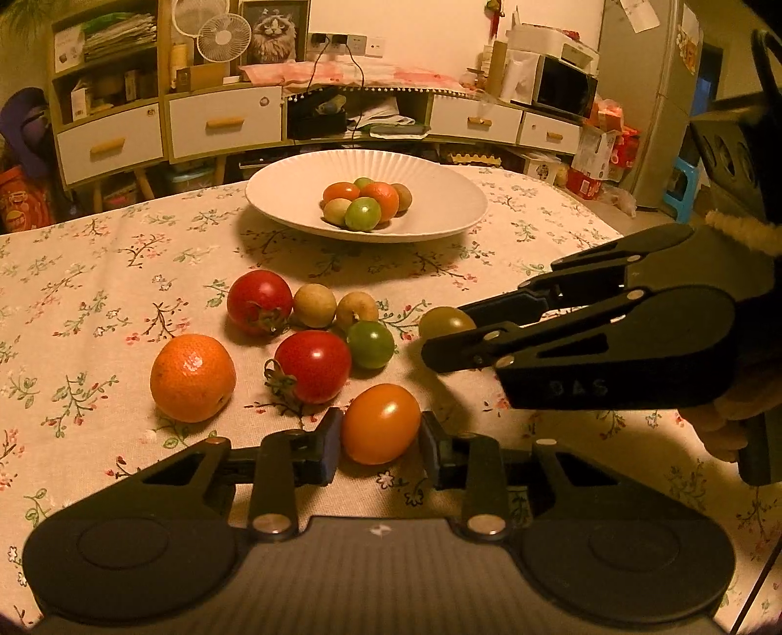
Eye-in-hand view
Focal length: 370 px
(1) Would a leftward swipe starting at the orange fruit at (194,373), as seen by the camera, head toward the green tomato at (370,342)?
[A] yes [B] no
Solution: [B]
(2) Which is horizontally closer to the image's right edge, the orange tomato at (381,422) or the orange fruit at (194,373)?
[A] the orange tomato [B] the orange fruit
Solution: [A]
